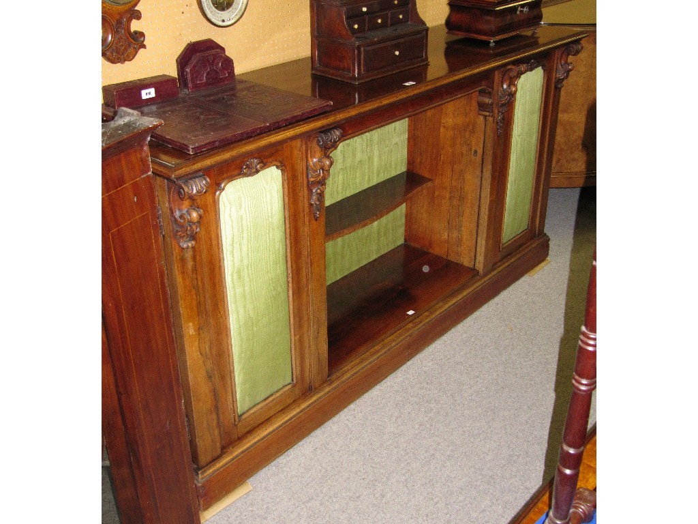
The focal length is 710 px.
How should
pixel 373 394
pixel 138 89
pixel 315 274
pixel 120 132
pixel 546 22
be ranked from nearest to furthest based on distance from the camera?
pixel 120 132 < pixel 138 89 < pixel 315 274 < pixel 373 394 < pixel 546 22

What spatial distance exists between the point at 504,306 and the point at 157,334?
2380mm

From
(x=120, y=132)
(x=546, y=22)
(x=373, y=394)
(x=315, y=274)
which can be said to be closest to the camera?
(x=120, y=132)

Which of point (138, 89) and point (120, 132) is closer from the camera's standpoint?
point (120, 132)

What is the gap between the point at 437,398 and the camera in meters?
3.10

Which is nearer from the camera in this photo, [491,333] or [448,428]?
[448,428]

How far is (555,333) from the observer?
3.55m

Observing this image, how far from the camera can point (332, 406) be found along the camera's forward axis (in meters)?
2.93

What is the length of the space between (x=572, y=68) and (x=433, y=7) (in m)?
0.77

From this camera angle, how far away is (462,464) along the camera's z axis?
276 centimetres

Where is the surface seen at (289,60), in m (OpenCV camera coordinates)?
(-0.24, -0.82, 2.91)

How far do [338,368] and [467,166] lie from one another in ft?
3.99

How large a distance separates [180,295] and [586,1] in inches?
154

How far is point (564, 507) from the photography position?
65.4 inches

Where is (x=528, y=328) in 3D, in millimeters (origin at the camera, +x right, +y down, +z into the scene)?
(905, 335, 3592)

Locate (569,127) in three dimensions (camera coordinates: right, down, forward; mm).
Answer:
(1408, -859, 4551)

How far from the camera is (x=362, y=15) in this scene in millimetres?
2705

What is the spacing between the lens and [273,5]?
2.75m

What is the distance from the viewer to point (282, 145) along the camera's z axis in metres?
2.28

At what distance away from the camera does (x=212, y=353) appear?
92.7 inches

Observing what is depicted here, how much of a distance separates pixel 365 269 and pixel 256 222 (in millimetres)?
1421

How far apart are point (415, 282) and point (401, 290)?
0.11m

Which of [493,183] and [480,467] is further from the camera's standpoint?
[493,183]
